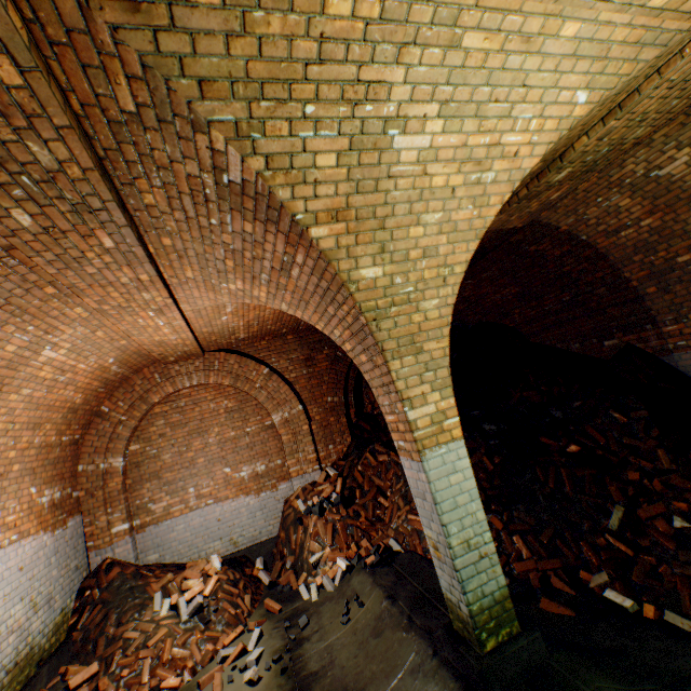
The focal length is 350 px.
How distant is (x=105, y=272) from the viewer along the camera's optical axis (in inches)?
129

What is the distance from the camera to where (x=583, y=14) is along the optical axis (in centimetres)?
212

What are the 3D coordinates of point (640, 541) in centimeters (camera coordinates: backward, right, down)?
(-425, 364, 241)

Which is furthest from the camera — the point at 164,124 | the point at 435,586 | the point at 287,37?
the point at 435,586

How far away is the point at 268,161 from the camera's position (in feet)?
7.02

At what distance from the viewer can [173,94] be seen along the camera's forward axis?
1.76m

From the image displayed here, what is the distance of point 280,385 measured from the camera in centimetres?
788

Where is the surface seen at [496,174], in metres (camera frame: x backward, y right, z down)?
(-2.84, 1.24, -1.41)

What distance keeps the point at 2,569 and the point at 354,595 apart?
4505 mm

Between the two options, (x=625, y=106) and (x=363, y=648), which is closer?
(x=625, y=106)

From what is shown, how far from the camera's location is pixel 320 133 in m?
2.14

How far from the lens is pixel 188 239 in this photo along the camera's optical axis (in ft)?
10.3

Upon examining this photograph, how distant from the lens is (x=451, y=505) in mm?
3018

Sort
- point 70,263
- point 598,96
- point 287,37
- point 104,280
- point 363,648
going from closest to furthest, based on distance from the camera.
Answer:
1. point 287,37
2. point 598,96
3. point 70,263
4. point 104,280
5. point 363,648

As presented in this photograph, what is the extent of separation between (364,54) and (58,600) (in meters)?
7.84

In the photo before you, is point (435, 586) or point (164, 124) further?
point (435, 586)

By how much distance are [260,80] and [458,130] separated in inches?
55.5

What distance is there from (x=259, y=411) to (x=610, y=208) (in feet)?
24.4

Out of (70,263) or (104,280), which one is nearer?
(70,263)

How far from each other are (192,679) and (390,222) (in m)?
6.20

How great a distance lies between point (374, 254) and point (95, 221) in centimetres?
211

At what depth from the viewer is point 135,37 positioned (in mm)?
1539

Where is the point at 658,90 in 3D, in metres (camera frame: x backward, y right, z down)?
(-2.90, 2.62, -2.14)
